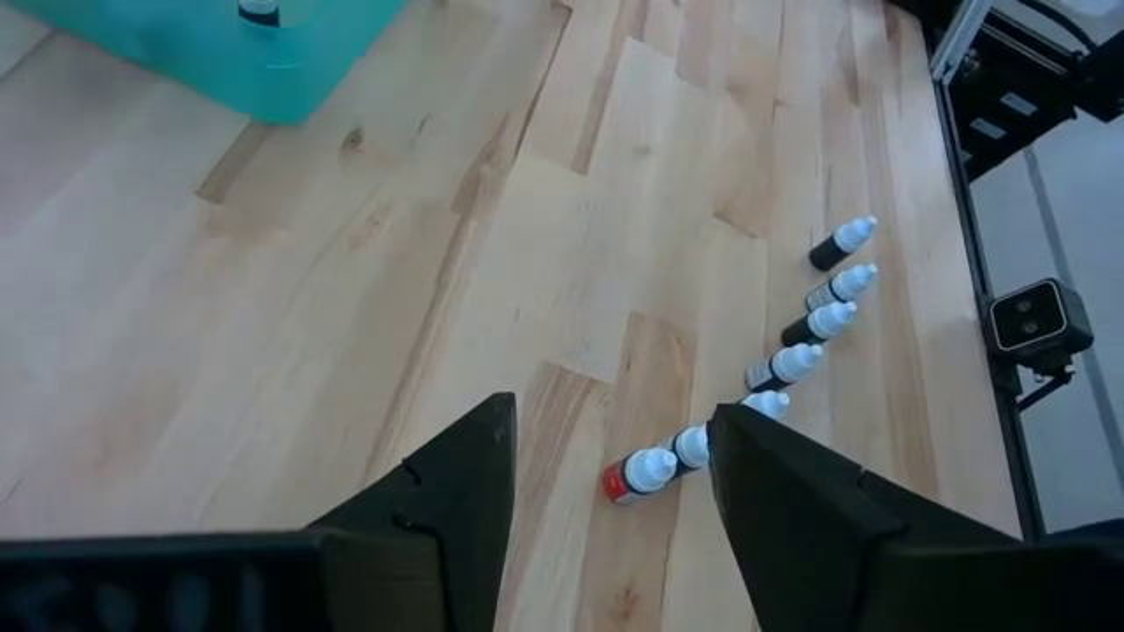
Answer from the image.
> Which side of the small white-capped bottle at (852, 234) would I tap, left or right as seen in the image, to move it farther from the white round cap at (650, 467)?
[A] right
[B] left
[B] left
> For someone standing in front of the camera and facing it, is the small white-capped bottle at (852, 234) to their left or right?
[A] left
[B] right
[A] left
> If depth keying removed only the more distant of the small white-capped bottle at (852, 234) and the white round cap at (650, 467), would the white round cap at (650, 467) stay in the picture?
[A] yes
[B] no
[A] yes
> If the robot must leave behind whichever item appears nearer the top of the photo, which of the white round cap at (650, 467) or the small white-capped bottle at (852, 234) does it take?
[A] the white round cap
[B] the small white-capped bottle
[A] the white round cap
> If the small white-capped bottle at (852, 234) were picked up and set down right beside the white round cap at (650, 467), would it have moved mostly away from the camera or toward the camera?
[A] away from the camera
[B] toward the camera
[B] toward the camera
